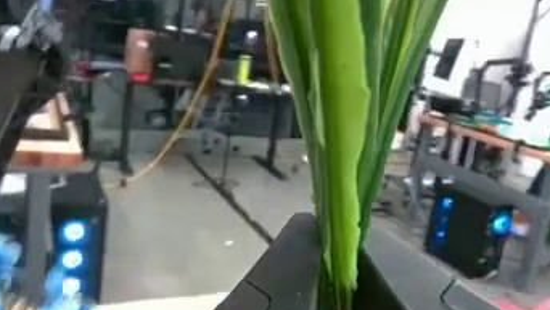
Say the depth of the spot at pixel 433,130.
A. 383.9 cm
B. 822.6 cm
A
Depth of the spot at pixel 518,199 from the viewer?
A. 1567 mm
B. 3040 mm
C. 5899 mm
B
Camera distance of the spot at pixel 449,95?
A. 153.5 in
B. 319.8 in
A
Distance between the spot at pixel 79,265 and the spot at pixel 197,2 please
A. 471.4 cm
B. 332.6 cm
B
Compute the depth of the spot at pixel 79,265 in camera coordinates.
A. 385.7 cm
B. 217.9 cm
B
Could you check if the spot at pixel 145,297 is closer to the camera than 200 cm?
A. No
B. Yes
A
